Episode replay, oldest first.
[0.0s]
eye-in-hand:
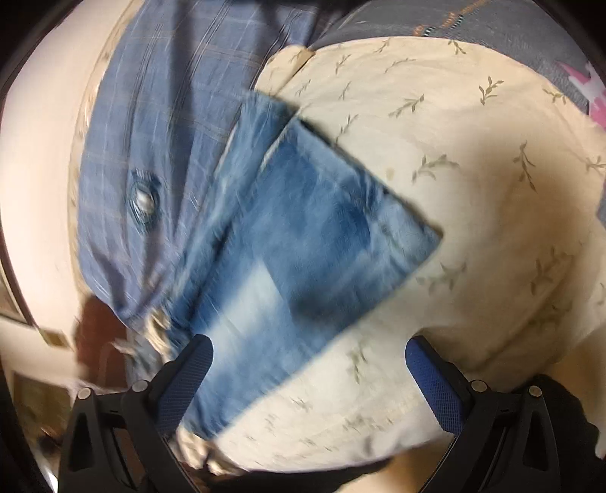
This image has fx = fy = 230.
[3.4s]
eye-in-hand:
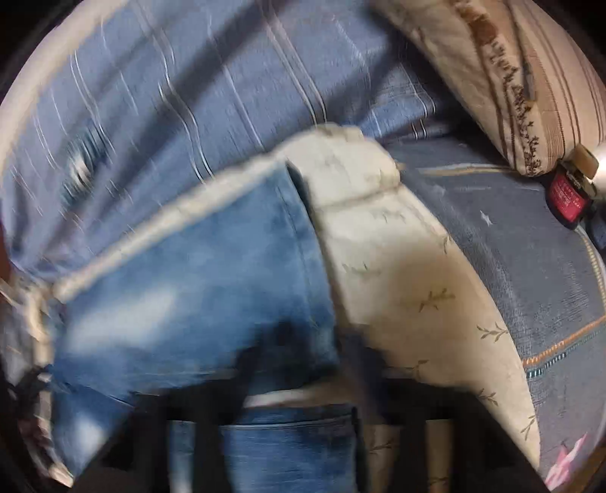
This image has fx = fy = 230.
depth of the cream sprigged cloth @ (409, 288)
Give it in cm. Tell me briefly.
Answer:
15 cm from the camera.
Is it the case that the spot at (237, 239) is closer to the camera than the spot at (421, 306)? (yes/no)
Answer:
No.
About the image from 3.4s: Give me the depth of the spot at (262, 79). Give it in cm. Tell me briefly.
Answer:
The depth is 21 cm.
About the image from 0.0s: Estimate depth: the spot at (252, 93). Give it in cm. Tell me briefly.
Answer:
Looks like 26 cm.
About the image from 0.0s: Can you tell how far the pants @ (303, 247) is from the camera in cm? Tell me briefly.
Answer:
It's 17 cm away.
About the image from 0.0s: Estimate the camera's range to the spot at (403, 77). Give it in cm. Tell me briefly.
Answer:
I'd estimate 12 cm.
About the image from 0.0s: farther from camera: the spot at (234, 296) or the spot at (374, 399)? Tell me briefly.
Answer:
That's the spot at (234, 296).
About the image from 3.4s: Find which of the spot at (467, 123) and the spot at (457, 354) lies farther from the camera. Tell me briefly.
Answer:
That's the spot at (467, 123).
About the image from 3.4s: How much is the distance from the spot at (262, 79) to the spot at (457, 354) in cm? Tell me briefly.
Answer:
~33 cm
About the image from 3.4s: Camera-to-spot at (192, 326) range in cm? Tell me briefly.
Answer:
I'd estimate 16 cm.
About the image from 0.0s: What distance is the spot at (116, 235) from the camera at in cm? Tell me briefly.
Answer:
I'd estimate 50 cm.
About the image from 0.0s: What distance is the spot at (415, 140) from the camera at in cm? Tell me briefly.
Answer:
I'd say 11 cm.
